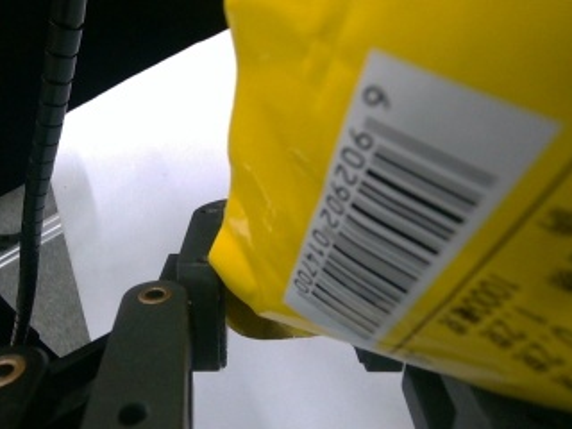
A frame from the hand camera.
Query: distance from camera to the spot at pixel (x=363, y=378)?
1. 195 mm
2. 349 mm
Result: 1
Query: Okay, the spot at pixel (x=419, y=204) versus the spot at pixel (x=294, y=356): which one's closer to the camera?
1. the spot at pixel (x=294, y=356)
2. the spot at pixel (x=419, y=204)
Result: 2
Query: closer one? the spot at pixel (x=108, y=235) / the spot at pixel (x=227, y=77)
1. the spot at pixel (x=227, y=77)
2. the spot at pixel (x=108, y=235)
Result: 2
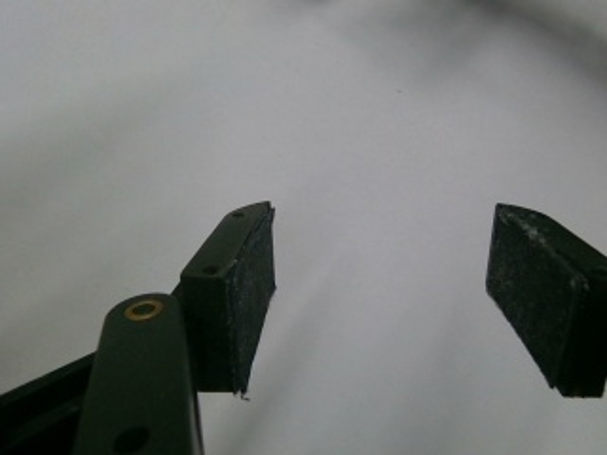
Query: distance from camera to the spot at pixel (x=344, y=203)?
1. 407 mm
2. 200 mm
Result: 2
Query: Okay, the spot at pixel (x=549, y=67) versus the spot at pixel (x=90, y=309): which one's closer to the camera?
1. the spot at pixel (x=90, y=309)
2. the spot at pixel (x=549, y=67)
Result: 1
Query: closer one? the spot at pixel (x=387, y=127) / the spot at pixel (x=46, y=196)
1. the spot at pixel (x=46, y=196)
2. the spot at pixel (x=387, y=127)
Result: 1
